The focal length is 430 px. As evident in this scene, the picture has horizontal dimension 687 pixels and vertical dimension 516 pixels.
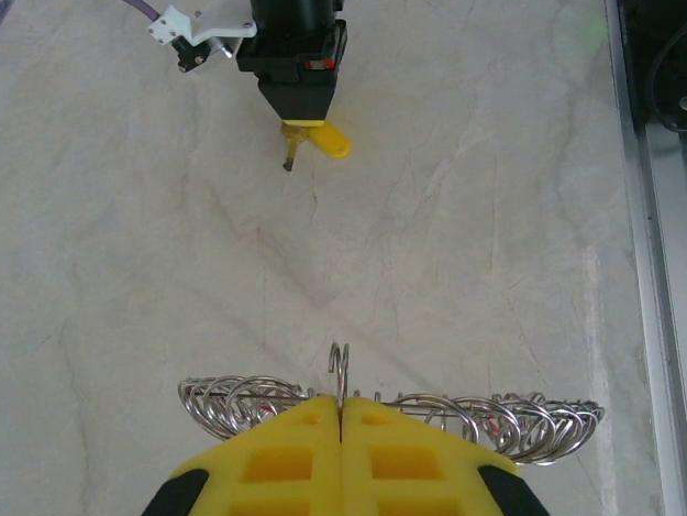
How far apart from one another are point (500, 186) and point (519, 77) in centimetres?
11.1

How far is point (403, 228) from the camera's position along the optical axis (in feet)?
1.104

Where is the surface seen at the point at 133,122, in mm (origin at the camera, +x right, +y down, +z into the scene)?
(-215, -138, 436)

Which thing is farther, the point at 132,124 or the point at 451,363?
the point at 132,124

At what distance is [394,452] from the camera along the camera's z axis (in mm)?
72

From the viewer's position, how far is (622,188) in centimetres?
31.8

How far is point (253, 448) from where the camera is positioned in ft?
0.230

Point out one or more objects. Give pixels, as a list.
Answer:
- keyring (246, 398)

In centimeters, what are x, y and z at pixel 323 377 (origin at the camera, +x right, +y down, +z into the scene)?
(-1.4, 8.4, 30.3)

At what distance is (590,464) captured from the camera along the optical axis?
256 mm

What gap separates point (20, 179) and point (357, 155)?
350 millimetres

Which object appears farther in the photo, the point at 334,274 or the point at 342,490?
the point at 334,274

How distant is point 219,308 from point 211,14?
21.6cm

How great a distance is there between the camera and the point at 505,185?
0.336 meters

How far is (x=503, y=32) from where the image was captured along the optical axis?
1.298 feet

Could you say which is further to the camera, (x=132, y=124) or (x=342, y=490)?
(x=132, y=124)

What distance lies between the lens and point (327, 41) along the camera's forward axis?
28.0 centimetres

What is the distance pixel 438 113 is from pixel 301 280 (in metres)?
0.185
